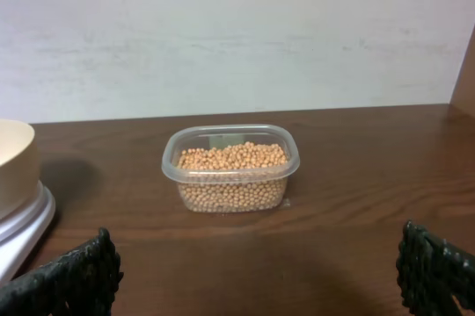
[request] Which vertical rule-of-thirds line is the scale at pixel [5, 240] nearer to: right or left?
[reply] left
[request] Which side of the photo is the scale at pixel [5, 240] not on, left or right?
[reply] right
